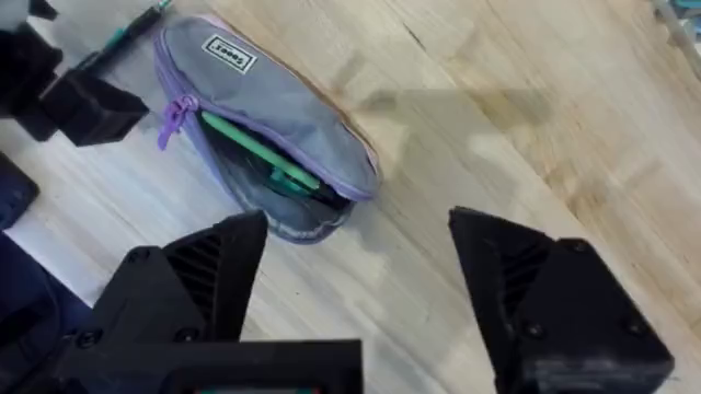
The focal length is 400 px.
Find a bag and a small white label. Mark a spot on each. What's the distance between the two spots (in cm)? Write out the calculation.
Bag: at (225, 82), depth: about 30.9 cm
Small white label: at (217, 47), depth: about 32.1 cm
Difference in the image plane: about 3.3 cm
Depth difference = 32.1 - 30.9 = 1.2 cm
Total distance = sqrt(difference in the image plane^2 + depth difference^2) = sqrt(3.3^2 + 1.2^2) = 3.5 cm
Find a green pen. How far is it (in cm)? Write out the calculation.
Position in the image: (220, 125)
Opposite edges: (202, 113), (320, 188)
Apparent span = sqrt((320 - 202)^2 + (188 - 113)^2) = 140 px
True span: about 11.5 cm
Distance = focal length * true span / apparent span = 400 * 11.5 / 140 = 32.9 cm
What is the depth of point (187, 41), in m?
0.311
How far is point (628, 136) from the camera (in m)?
0.373
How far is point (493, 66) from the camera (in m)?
0.366
